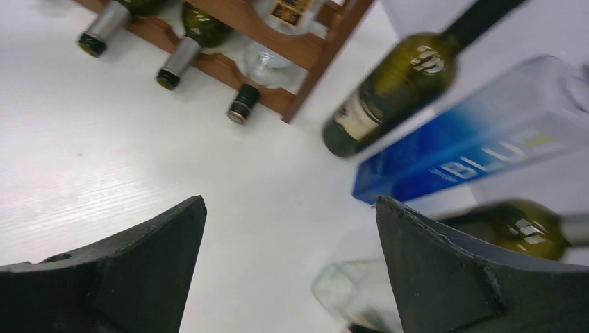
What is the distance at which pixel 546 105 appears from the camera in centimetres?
20.8

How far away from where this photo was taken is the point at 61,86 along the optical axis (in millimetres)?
366

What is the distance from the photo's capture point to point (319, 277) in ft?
1.293

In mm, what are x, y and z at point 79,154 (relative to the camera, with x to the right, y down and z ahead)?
(-250, -16, 349)

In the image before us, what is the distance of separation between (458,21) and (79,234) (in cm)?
43.0

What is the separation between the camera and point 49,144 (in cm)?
34.2

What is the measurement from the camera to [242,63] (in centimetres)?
41.7

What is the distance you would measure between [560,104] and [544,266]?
0.206 m

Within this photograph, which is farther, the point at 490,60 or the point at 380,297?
the point at 490,60

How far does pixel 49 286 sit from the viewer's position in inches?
2.14

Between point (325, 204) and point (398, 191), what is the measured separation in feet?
0.340

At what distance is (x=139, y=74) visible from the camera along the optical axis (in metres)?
0.401

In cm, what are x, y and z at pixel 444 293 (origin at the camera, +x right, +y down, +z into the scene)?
(4.2, 3.5, 8.3)

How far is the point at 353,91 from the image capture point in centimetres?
37.4

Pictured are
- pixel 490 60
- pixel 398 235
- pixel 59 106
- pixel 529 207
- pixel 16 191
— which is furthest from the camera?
pixel 490 60

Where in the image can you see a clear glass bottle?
[347,285]

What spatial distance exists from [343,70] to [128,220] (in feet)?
1.305

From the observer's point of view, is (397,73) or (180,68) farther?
(180,68)
